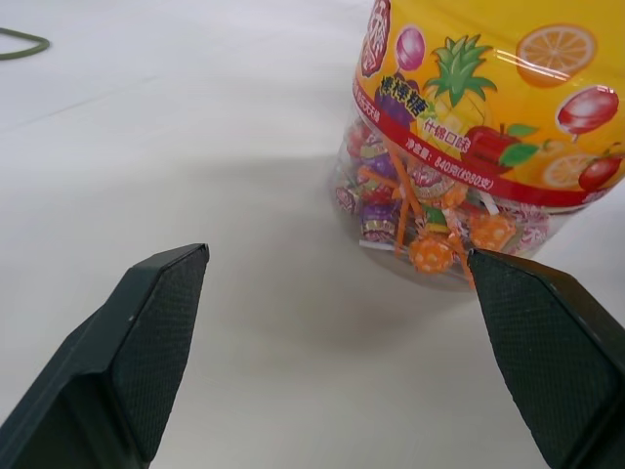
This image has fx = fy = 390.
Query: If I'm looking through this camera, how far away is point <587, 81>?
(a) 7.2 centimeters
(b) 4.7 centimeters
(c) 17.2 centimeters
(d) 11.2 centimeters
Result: (d)
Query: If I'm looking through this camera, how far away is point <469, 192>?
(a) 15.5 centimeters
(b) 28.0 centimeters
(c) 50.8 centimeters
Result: (a)
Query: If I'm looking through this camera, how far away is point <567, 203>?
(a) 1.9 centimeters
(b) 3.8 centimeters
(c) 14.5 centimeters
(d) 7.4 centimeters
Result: (c)
